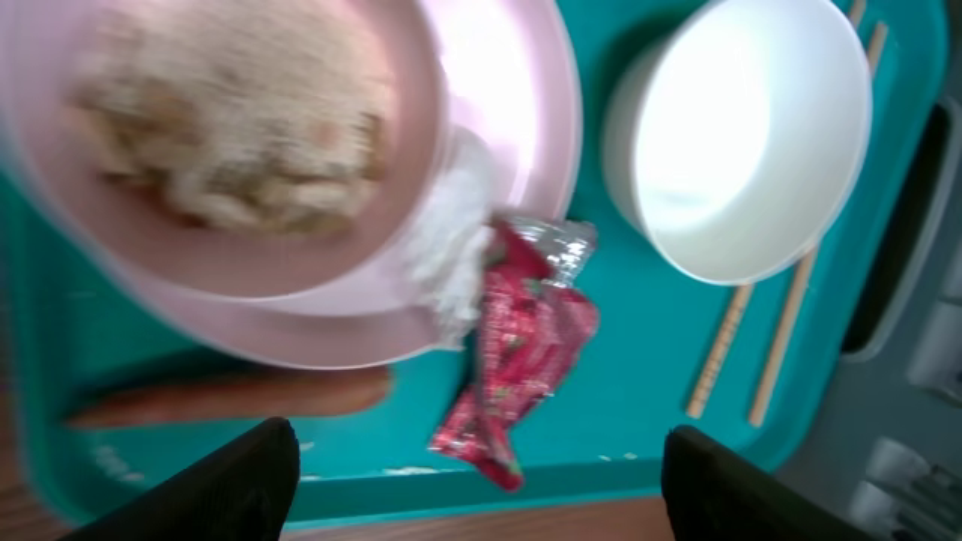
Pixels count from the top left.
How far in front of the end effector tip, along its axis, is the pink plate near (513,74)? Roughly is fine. 15 cm
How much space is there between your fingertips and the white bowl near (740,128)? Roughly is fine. 23 cm
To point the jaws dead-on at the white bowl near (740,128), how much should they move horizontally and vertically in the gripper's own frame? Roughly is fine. right 13 cm and up 3 cm
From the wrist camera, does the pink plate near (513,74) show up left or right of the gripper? right
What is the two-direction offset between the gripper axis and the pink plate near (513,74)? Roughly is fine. right 1 cm and up 6 cm
